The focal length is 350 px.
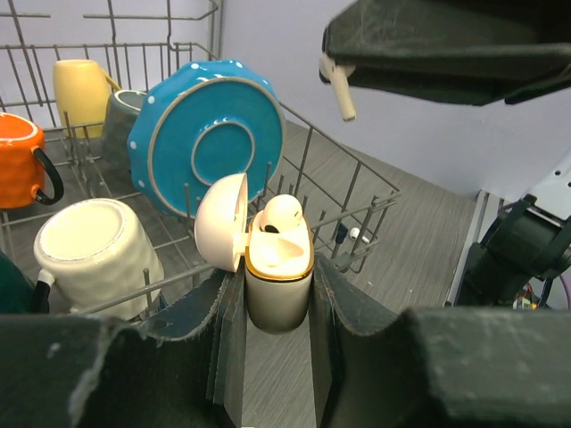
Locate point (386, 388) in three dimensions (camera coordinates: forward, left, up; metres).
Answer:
(0.045, -0.013, -0.022)

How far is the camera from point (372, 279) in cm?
48.0

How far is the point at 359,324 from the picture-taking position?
2.84 inches

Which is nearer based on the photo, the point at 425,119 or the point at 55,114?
the point at 55,114

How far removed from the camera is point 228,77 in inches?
13.78

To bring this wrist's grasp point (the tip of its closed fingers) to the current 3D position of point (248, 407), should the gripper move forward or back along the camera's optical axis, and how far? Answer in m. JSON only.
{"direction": "forward", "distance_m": 0.172}

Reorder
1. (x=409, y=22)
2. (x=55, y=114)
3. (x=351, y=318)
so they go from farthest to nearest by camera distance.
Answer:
(x=55, y=114) → (x=409, y=22) → (x=351, y=318)

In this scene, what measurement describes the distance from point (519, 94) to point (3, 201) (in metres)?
0.496

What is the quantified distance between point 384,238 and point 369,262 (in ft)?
0.229

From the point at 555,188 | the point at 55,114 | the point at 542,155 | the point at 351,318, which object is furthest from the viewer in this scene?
the point at 542,155

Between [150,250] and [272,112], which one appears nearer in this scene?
[150,250]

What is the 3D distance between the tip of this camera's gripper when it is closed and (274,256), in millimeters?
38

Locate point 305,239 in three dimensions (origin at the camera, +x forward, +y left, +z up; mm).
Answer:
(122, -7, -8)

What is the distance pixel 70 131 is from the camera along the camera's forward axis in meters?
0.500

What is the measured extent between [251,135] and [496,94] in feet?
0.943

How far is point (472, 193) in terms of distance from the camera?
2.435 feet

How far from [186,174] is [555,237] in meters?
0.411

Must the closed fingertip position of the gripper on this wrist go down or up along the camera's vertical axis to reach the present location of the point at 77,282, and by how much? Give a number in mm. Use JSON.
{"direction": "down", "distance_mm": 34}

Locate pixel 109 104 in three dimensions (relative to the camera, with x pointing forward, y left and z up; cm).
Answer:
(45.4, 23.2, 14.5)

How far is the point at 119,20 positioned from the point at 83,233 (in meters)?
0.573

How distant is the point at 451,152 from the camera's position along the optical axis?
0.724 m

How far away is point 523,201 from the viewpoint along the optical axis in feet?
1.315

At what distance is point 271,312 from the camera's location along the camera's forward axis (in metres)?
0.111

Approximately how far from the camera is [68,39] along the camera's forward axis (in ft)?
2.010

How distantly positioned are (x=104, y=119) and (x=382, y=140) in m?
0.561

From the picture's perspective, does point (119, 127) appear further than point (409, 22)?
Yes

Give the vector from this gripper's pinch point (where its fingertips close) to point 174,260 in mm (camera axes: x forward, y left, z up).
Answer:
(283, 135, -37)
